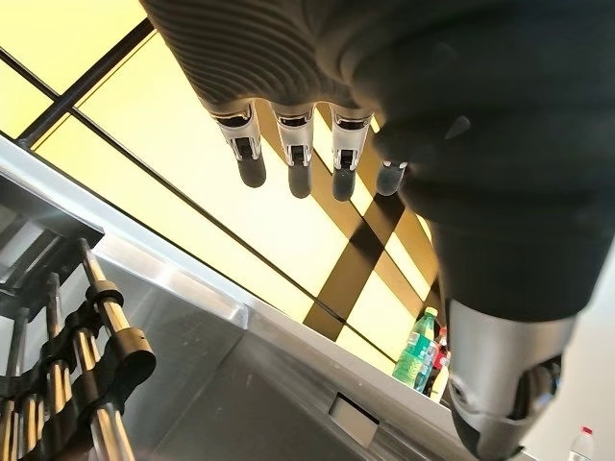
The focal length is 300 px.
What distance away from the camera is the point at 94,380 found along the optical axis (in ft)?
0.403

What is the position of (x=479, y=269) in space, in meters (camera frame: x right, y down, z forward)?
(0.036, 0.005, 0.066)

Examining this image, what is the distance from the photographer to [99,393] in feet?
0.388

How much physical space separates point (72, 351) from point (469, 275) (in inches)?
7.65

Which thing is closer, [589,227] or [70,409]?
[589,227]

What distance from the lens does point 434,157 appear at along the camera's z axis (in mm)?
59

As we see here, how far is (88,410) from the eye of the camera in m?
0.115

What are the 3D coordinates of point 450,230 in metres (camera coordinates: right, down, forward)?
(0.029, -0.004, 0.065)

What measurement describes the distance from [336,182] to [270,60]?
0.441ft

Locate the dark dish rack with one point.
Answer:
(86, 376)

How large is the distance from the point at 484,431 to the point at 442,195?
2.87 inches

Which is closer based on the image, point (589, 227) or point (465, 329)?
point (589, 227)

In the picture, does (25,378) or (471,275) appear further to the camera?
(25,378)

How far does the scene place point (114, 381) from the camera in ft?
0.397

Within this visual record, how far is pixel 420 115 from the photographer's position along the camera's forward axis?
0.056 metres

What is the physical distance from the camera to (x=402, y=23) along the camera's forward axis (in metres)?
0.047

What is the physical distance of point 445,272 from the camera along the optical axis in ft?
0.245

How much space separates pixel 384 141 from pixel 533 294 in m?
0.045
